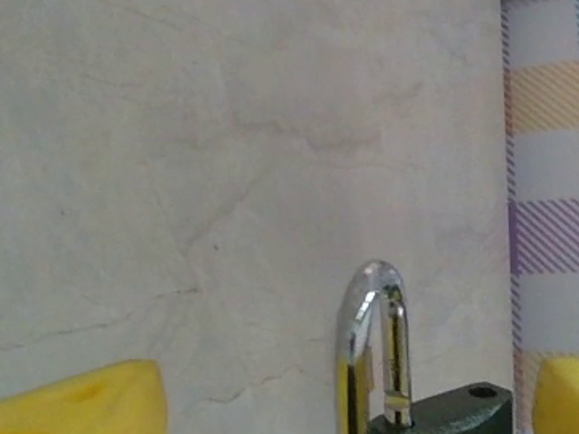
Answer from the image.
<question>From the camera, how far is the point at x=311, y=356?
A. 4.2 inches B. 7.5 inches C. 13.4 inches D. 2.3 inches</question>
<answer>C</answer>
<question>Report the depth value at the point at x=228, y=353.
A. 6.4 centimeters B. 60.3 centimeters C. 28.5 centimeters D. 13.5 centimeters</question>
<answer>C</answer>
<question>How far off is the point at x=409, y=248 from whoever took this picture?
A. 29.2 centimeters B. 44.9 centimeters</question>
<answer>B</answer>
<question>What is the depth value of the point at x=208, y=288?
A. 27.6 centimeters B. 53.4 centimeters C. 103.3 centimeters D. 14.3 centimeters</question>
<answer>A</answer>
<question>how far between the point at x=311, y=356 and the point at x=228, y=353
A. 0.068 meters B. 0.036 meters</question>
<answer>A</answer>
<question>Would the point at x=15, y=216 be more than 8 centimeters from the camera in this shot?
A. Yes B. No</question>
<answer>A</answer>
